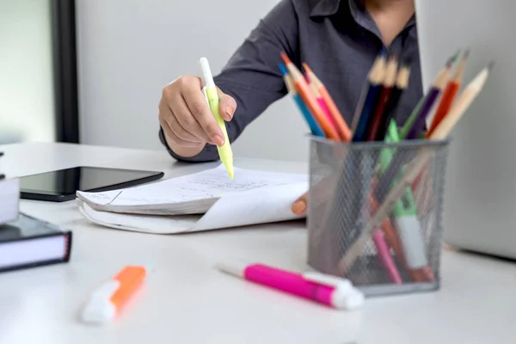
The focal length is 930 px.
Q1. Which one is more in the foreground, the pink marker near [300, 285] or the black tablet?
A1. pink marker

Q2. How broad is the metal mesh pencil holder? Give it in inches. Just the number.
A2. 3.7

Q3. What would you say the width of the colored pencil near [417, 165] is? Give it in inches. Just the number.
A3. 0.3

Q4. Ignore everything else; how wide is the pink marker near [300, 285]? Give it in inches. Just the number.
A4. 0.6

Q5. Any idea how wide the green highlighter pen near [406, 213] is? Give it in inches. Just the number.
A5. 0.6

